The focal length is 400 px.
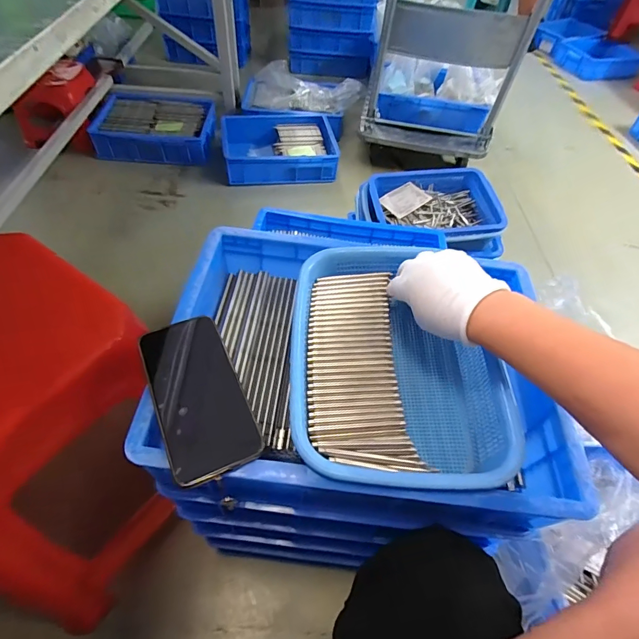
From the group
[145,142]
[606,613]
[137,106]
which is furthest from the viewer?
[137,106]

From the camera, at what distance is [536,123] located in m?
1.76

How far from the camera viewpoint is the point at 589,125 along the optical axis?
1827 mm

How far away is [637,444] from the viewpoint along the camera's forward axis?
0.897ft

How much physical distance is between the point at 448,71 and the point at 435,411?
1.45 m

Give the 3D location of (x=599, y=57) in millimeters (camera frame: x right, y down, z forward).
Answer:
(1483, -1390, 2118)

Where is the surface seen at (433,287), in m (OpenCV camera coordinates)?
(0.114, -0.032, 0.399)

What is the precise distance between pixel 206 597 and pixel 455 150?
1.42 metres

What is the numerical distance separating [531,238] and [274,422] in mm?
1227

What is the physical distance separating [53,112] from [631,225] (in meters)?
2.09

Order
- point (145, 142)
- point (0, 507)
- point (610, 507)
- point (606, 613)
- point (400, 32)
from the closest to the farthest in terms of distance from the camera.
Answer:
point (606, 613)
point (0, 507)
point (610, 507)
point (400, 32)
point (145, 142)

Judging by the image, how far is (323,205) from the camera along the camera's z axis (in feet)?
4.74

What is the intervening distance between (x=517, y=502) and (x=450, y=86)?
1438 millimetres

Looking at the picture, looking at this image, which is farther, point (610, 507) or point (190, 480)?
point (610, 507)

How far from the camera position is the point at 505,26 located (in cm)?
111.4

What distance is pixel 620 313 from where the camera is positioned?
3.943ft

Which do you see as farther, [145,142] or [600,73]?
[600,73]

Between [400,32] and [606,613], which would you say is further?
[400,32]

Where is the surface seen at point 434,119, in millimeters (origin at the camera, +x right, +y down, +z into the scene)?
(400, -697, 1392)

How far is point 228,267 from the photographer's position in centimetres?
55.7

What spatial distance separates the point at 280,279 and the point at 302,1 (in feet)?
5.96

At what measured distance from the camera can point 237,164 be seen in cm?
135.7

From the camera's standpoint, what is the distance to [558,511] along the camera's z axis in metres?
0.34
